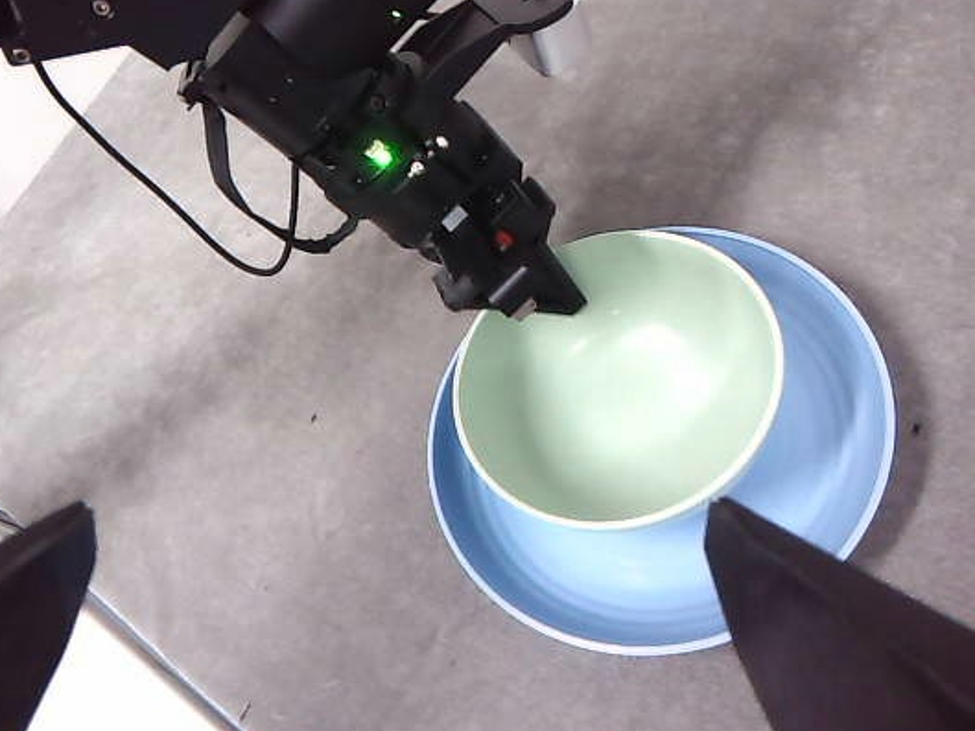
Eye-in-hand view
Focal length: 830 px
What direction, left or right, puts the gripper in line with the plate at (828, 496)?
right
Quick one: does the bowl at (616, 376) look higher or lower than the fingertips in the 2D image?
higher
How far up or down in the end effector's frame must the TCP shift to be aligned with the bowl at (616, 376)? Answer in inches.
down by 3.7 inches
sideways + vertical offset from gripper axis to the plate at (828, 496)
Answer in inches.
right by 6.6 inches / down by 4.2 inches
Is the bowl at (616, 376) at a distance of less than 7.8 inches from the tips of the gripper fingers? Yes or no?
no
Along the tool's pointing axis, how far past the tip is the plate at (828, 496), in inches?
6.9 inches
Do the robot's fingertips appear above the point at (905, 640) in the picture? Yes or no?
yes
